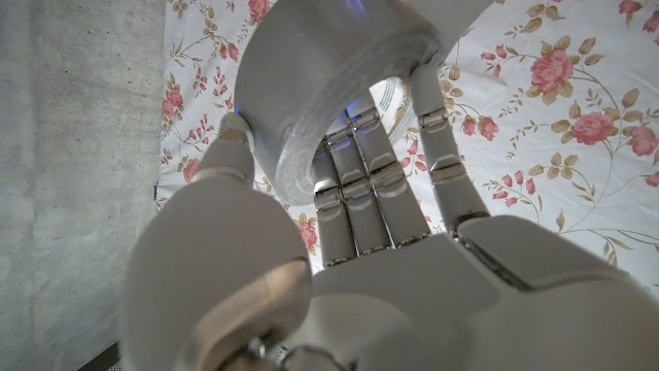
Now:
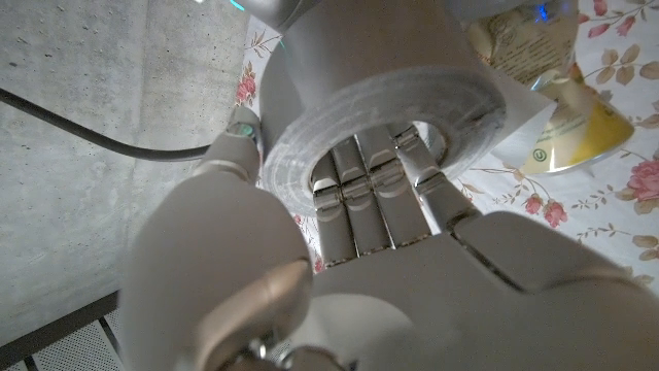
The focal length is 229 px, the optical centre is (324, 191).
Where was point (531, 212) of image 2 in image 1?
[470, 134]
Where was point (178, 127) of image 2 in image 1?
[94, 163]
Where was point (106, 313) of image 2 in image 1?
out of view
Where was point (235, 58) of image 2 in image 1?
[156, 81]
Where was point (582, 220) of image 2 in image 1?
[510, 125]
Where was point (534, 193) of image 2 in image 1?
[467, 115]
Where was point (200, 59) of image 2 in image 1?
[112, 81]
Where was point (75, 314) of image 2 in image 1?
out of view
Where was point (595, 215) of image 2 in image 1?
[518, 118]
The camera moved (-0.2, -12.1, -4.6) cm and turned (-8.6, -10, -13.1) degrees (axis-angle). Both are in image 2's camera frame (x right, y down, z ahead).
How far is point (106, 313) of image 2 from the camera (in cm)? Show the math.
Match in image 1: out of view, so can't triangulate
Estimated depth ≈ 97.4 cm
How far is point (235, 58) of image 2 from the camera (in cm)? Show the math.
Match in image 1: (156, 81)
Lens distortion: small, but non-square pixels can throw off triangulation
Estimated depth ≈ 82.9 cm
